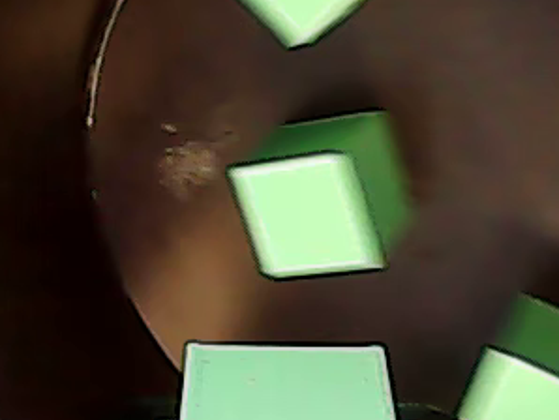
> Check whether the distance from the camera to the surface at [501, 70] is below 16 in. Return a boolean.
True
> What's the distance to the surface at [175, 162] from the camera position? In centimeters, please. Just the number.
22.9
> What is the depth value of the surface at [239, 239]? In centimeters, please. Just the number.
23.0
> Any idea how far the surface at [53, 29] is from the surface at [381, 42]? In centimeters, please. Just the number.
7.0
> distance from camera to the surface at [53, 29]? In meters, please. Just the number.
0.212
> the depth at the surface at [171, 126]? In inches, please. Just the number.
8.9
